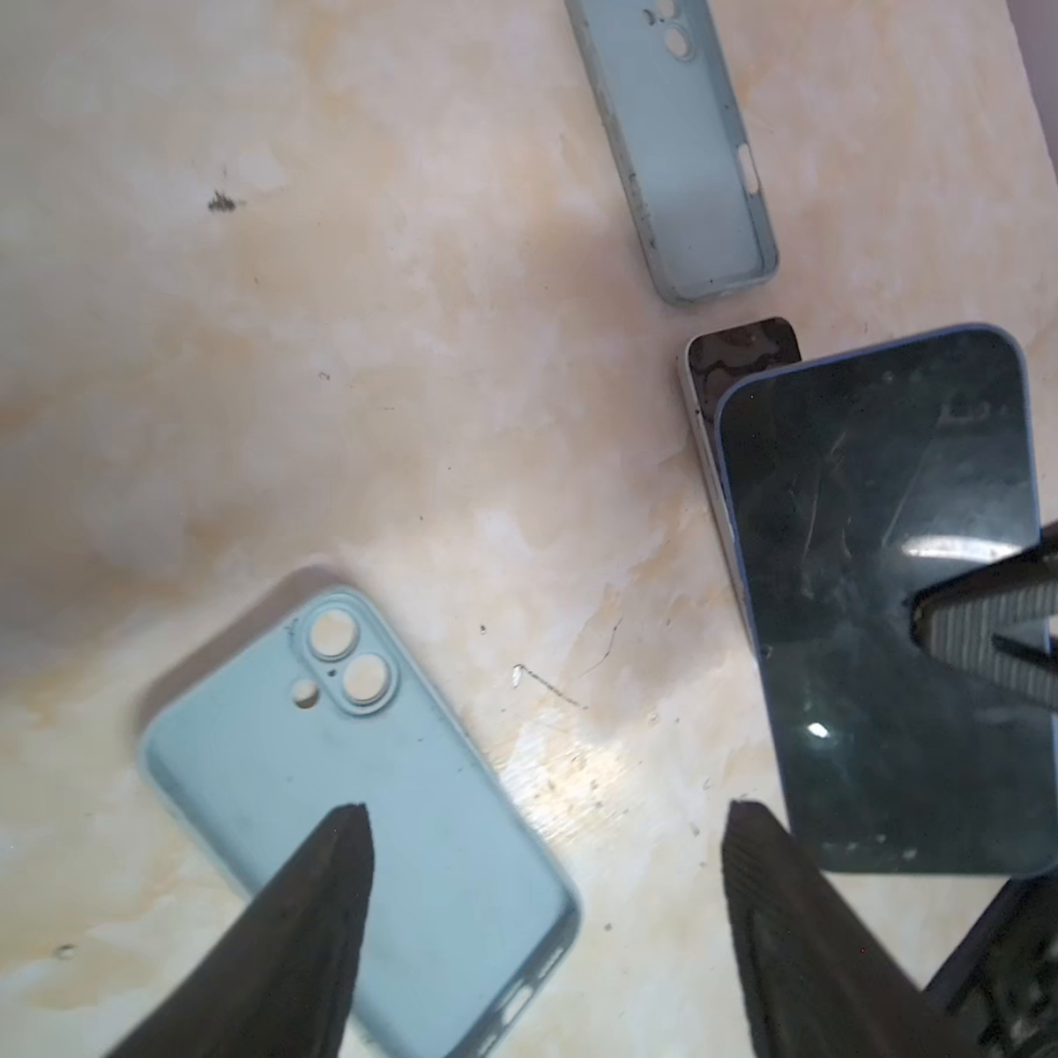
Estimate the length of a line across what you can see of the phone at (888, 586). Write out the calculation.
Actual size ≈ 14.5 cm
Opposite edges: (865, 350), (916, 872)
Apparent size = √((916 - 865)² + (872 - 350)²) = 524 px
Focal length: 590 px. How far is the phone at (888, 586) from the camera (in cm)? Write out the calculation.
Depth = focal length · actual size / apparent size = 590 · 14.5 / 524 = 16.3 cm
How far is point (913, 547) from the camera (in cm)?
15.9
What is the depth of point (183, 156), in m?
0.189
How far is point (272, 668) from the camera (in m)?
0.187
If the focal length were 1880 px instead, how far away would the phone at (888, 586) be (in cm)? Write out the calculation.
Depth = focal length · actual size / apparent size = 1880 · 14.5 / 524 = 52.0 cm
